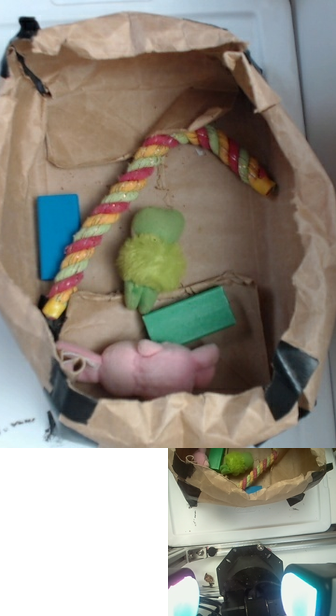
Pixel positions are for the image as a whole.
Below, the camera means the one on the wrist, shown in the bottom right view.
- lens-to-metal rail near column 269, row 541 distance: 267 mm
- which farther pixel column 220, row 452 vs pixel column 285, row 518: pixel column 285, row 518
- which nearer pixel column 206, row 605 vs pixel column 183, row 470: pixel column 183, row 470
